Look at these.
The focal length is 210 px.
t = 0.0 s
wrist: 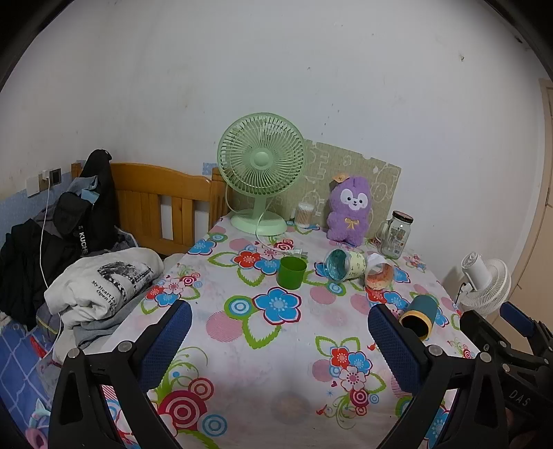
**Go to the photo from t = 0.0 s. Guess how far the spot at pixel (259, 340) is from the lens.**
Approx. 28.2 cm.

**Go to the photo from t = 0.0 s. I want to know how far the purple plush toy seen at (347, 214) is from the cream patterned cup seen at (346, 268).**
Approx. 24.5 cm.

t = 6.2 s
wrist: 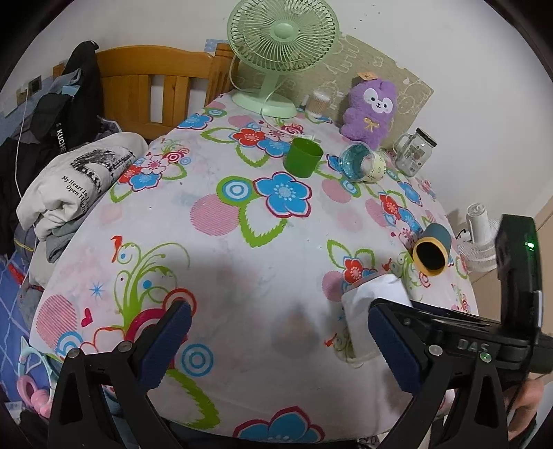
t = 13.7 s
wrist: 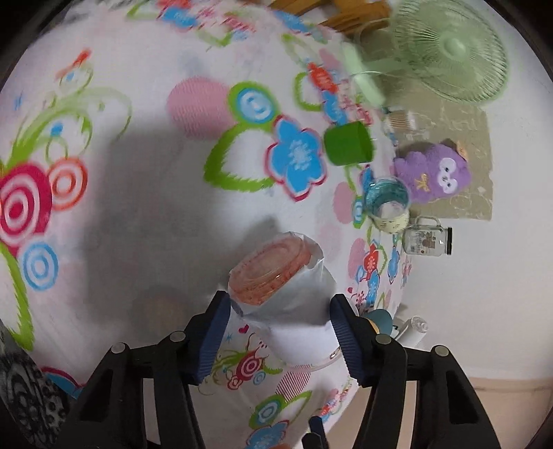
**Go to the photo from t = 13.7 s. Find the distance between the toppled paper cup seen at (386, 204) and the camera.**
Approx. 29.5 cm.

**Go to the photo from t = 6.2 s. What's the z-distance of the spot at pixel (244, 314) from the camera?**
Approx. 18.1 cm.

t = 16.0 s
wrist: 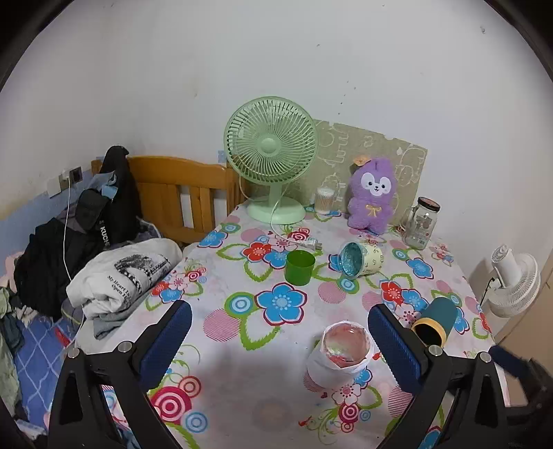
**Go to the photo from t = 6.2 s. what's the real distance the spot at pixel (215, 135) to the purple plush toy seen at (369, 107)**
Approx. 40.7 cm.

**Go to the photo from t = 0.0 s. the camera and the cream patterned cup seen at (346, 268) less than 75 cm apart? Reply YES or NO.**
YES.

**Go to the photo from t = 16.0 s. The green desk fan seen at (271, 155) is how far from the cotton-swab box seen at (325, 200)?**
Approx. 25.7 cm.

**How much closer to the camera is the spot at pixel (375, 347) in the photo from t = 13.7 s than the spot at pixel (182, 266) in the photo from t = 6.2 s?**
11.6 cm.

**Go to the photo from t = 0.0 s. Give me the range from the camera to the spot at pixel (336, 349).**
Approx. 28.5 cm.

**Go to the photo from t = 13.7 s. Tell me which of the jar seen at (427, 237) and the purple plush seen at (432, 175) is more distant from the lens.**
The jar.

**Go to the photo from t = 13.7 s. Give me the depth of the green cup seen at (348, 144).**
Approx. 20.9 cm.

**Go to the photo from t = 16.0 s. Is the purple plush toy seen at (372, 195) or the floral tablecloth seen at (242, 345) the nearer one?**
The floral tablecloth.

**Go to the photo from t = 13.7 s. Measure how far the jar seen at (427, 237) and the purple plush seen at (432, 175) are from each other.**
Approx. 15.8 cm.

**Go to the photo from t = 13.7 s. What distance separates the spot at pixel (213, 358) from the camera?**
Approx. 8.2 cm.

